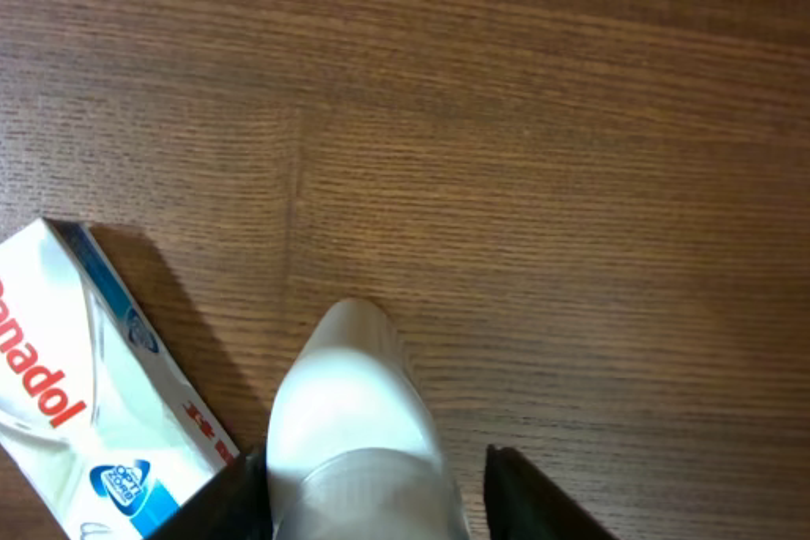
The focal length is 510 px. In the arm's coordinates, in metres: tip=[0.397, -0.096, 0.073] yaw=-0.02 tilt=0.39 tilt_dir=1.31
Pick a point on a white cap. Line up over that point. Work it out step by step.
White cap: pixel (358, 425)
Where the gripper would land: (391, 469)
Offset right in the image ≈ -0.006 m
Offset up in the image ≈ 0.013 m
Image right, in the arm's axes = (cos(yaw), sin(yaw)) = (cos(-0.02), sin(-0.02)) = (1.000, -0.020)
Image up, in the arm's axes = (-sin(yaw), cos(yaw)) = (0.020, 1.000)
Move = offset right * image right + offset up * image up = -0.006 * (1.000, -0.020) + 0.013 * (0.020, 1.000) = (-0.006, 0.013) m
New position = tip + move = (0.397, -0.096) + (-0.006, 0.013) = (0.391, -0.083) m
Distance to move = sqrt((-0.006)^2 + 0.013^2) = 0.014 m
Lined up before the move (within 0.02 m)? 0.014 < 0.02, so yes
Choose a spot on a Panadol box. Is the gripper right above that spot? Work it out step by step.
Panadol box: pixel (52, 395)
Where the gripper would land: (391, 469)
Offset right in the image ≈ -0.091 m
Offset up in the image ≈ -0.001 m
Image right, in the arm's axes = (cos(yaw), sin(yaw)) = (cos(-0.02), sin(-0.02)) = (1.000, -0.020)
Image up, in the arm's axes = (-sin(yaw), cos(yaw)) = (0.020, 1.000)
Move = offset right * image right + offset up * image up = -0.091 * (1.000, -0.020) + (-0.001) * (0.020, 1.000) = (-0.091, 0.001) m
New position = tip + move = (0.397, -0.096) + (-0.091, 0.001) = (0.306, -0.095) m
Distance to move = sqrt((-0.091)^2 + 0.001^2) = 0.091 m
Lined up (within 0.02 m)? 0.091 >= 0.02, so no
